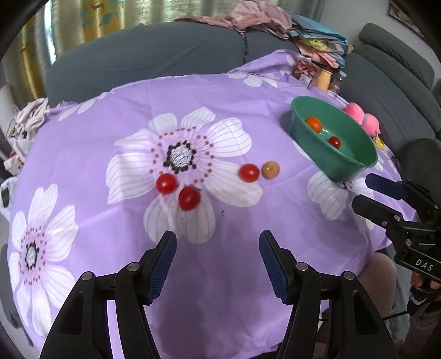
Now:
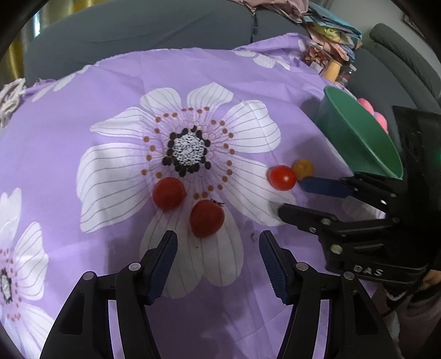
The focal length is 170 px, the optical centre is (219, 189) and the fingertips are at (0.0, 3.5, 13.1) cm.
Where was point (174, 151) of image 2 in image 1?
[171, 157]
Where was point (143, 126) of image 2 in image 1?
[150, 141]
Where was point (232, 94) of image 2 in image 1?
[214, 115]
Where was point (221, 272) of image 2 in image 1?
[197, 234]
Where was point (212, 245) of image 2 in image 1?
[193, 215]
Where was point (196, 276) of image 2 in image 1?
[179, 236]
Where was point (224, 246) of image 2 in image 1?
[201, 217]
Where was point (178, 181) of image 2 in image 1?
[173, 176]
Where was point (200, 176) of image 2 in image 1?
[188, 173]
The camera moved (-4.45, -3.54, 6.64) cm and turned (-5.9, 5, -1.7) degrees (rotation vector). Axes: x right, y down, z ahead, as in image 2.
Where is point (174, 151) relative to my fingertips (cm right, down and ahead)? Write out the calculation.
Same point in image 1: (171, 157)
Lens distortion: small
With the camera's turn undone = (171, 157) rotated by (5.9, -5, 1.7) degrees = (154, 135)
Parallax in x = 154 − 174 = -20 px
Pixels from centre = 154 − 219 = -65 px
Depth = (focal length × move right − pixels from centre × move ahead) ÷ parallax = (170 × (-4.45) − (-65) × 6.64) ÷ (-20) = (-756.5 − (-431.6)) ÷ (-20) = -324.9 ÷ (-20) = 16.2 cm
Right of the camera ≈ -4.5 cm
Down from the camera ≈ -3.8 cm
Offset = (right, down, depth) − fingertips = (-4.5, -3.8, 16.2) − (0.0, 3.5, 13.1) = (-4.5, -7.3, 3.1) cm
If I closed now, would that point be between the fingertips? no
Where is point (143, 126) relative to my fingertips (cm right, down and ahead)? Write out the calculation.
Same point in image 1: (150, 141)
Lens distortion: large, but it mostly cancels out here
With the camera's turn undone = (150, 141) rotated by (5.9, -5, 1.7) degrees = (131, 117)
Parallax in x = 131 − 143 = -12 px
Pixels from centre = 131 − 219 = -88 px
Depth = (focal length × move right − pixels from centre × move ahead) ÷ parallax = (170 × (-4.45) − (-88) × 6.64) ÷ (-12) = (-756.5 − (-584.32)) ÷ (-12) = -172.18 ÷ (-12) = 14.3 cm
Right of the camera ≈ -7.3 cm
Down from the camera ≈ -6.1 cm
Offset = (right, down, depth) − fingertips = (-7.3, -6.1, 14.3) − (0.0, 3.5, 13.1) = (-7.3, -9.6, 1.2) cm
If I closed now, would that point be between the fingertips? no
